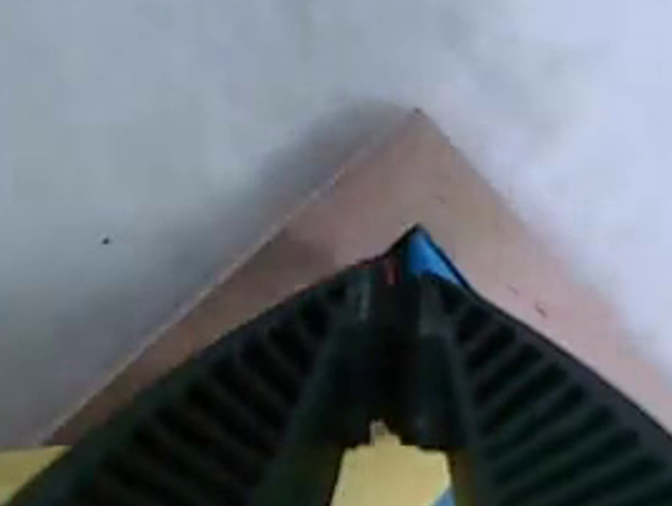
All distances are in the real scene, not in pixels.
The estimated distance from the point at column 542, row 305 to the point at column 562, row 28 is 4 centimetres.
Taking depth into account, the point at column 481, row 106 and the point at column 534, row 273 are 2 centimetres apart.
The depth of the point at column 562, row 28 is 15 centimetres.
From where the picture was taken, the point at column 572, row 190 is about 15 centimetres away.
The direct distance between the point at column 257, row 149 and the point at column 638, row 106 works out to 5 centimetres.
